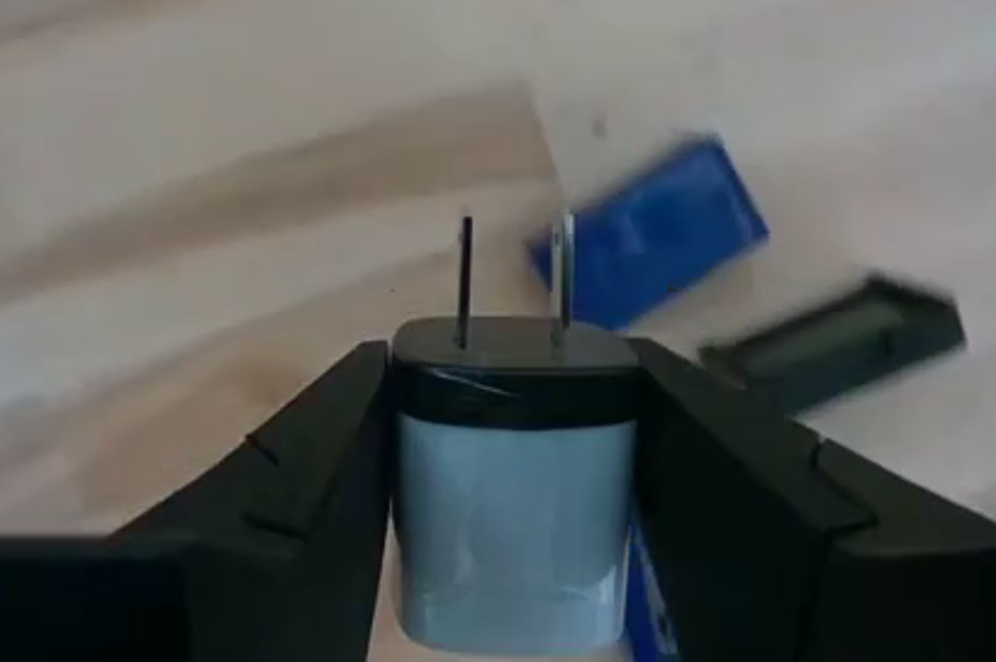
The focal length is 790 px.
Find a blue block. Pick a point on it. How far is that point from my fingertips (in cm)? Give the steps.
Where the fingertips would meet: at (513, 369), depth ≈ 11.0 cm
Blue block: at (673, 222), depth ≈ 21.1 cm
Ahead = object depth − fingertip depth = 21.1 − 11.0 = 10.1 cm
Right of the fingertips ≈ 5.2 cm
Down from the fingertips ≈ -2.1 cm
Straight-line distance = √(ahead² + right² + down²) = √(10.1² + 5.2² + (-2.1)²) = 11.6 cm
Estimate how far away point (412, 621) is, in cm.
9.0
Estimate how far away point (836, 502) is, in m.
0.063
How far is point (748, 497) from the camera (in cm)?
6.9
